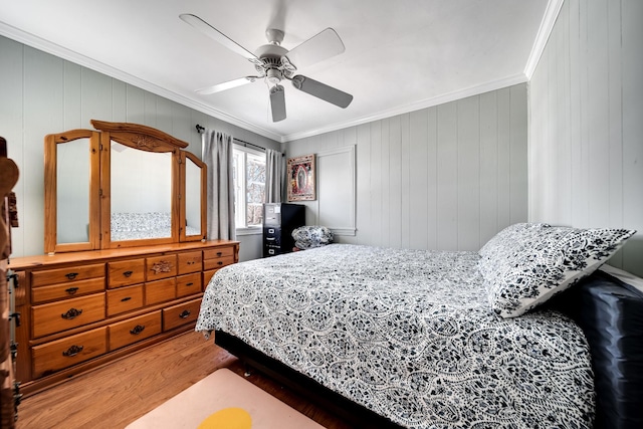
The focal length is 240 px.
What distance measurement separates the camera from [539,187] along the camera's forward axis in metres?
2.21

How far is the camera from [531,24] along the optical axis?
1.86 m

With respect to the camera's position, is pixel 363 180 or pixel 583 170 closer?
pixel 583 170

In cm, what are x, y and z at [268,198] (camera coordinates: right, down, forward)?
(-91, -28, 409)

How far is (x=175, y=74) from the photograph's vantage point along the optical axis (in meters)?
2.48

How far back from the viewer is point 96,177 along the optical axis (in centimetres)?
216

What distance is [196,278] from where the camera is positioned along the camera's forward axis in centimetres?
251

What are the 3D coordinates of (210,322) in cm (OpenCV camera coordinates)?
(-83, 80, 177)

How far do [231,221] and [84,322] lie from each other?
180 cm

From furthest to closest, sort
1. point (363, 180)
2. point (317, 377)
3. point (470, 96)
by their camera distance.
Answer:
point (363, 180) > point (470, 96) > point (317, 377)

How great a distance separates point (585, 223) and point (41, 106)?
3988mm

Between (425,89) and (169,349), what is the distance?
3750 millimetres

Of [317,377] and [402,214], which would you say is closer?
[317,377]

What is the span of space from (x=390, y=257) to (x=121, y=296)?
238 cm

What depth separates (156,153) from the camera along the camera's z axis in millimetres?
2572

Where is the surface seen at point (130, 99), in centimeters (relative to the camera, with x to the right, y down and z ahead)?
(-201, -120, 250)

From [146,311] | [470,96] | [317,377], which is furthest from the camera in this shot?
[470,96]

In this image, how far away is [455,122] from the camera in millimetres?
2918

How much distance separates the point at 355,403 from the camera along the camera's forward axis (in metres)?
1.20

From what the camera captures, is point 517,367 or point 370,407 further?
point 370,407

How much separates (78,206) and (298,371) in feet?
7.68

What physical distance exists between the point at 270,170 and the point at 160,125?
1.68m

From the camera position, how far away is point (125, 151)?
236cm
